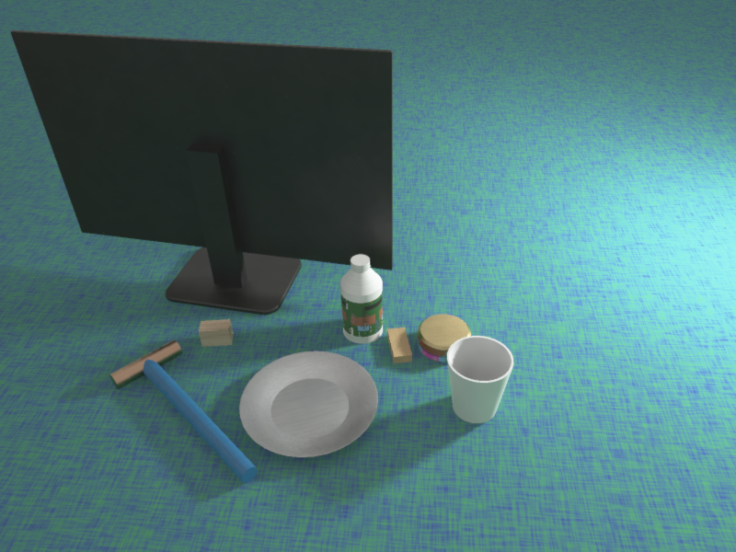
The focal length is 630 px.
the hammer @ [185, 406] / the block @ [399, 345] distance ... 34.1 cm
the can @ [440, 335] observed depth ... 101.0 cm
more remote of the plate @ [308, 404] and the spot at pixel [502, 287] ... the spot at pixel [502, 287]
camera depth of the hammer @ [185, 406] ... 91.9 cm
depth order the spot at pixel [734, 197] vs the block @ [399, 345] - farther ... the spot at pixel [734, 197]
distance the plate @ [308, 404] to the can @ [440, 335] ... 23.5 cm
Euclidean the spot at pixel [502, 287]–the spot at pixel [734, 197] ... 63.3 cm
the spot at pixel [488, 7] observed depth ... 262.2 cm
